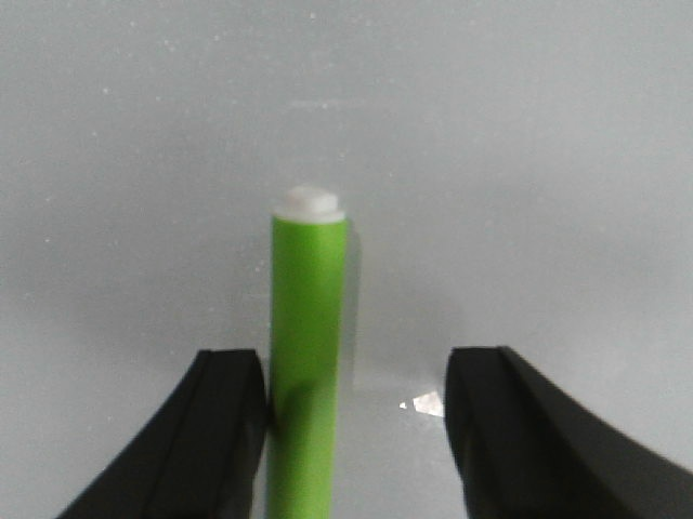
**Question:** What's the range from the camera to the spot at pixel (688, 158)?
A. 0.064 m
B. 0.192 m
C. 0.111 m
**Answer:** C

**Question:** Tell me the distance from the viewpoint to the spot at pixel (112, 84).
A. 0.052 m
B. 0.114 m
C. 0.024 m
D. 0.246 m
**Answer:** B

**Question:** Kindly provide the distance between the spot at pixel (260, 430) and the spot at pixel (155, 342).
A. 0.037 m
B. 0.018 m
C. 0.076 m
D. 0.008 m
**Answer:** A

